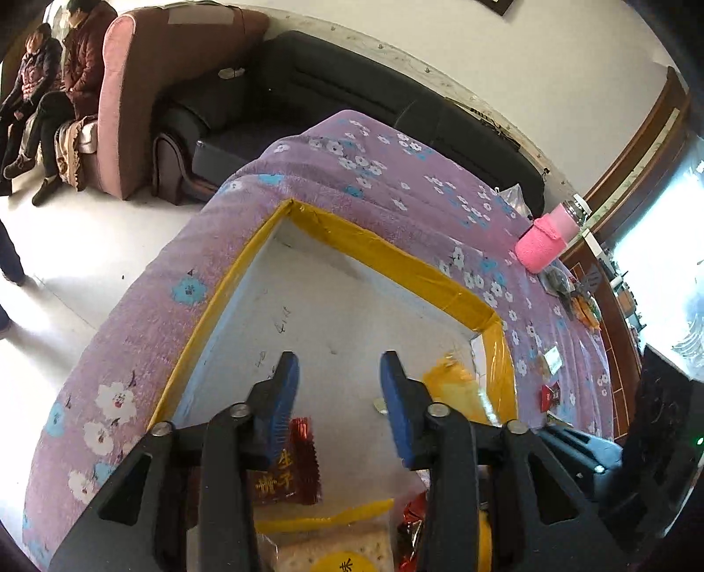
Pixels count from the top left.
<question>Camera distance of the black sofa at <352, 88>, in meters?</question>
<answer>1.075 metres</answer>
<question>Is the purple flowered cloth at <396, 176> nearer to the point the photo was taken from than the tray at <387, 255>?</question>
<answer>no</answer>
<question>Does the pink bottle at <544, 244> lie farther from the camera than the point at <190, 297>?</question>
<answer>yes</answer>
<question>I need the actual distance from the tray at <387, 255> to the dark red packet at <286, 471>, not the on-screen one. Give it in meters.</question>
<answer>0.165 metres</answer>
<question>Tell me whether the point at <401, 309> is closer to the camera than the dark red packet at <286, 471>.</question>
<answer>no</answer>
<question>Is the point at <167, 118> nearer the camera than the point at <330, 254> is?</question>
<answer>no</answer>
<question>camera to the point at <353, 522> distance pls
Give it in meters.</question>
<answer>0.106 metres</answer>
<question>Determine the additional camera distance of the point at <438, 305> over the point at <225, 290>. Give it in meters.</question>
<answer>0.100 metres</answer>
